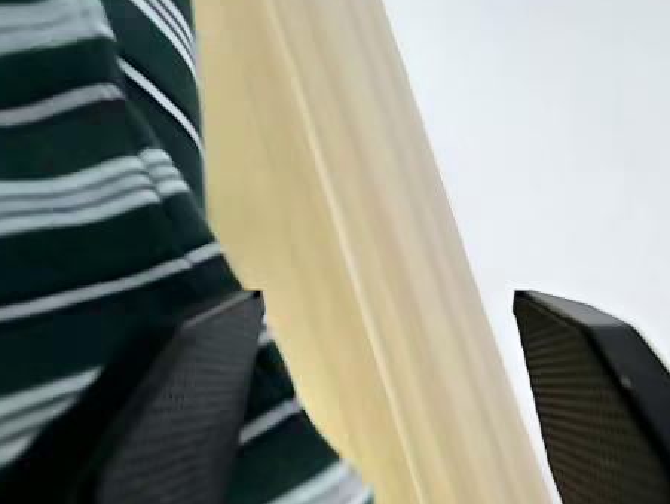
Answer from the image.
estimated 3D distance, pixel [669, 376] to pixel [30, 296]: 13 centimetres.
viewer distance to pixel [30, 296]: 11 centimetres.
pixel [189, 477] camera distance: 7 centimetres.
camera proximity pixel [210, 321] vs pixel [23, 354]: Pixel [210, 321].
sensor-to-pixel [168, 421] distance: 6 centimetres.
